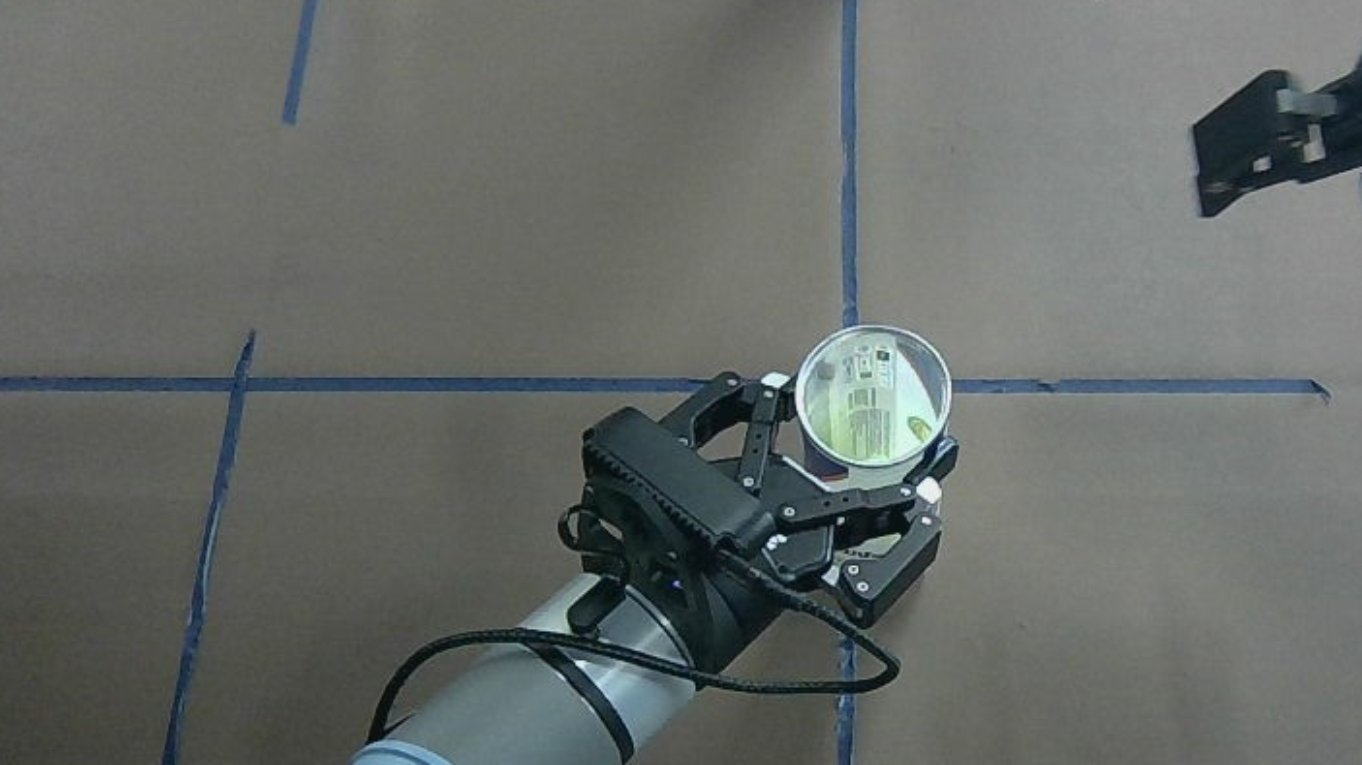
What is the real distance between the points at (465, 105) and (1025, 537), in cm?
51.3
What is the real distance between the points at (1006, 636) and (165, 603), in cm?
51.7
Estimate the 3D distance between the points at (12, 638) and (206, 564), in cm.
11.7
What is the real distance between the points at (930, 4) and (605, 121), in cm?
25.9
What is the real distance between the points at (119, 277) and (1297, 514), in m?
0.805
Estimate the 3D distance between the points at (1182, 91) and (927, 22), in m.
0.195
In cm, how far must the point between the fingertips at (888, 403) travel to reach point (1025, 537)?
20.3
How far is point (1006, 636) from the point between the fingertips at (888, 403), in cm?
20.8
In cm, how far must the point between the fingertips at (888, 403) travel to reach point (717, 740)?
24.8
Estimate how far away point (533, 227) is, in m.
0.937
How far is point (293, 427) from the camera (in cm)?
88.5
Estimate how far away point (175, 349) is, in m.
0.899
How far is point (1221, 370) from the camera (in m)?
0.902
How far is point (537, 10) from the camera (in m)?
1.007
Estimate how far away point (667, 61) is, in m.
0.988
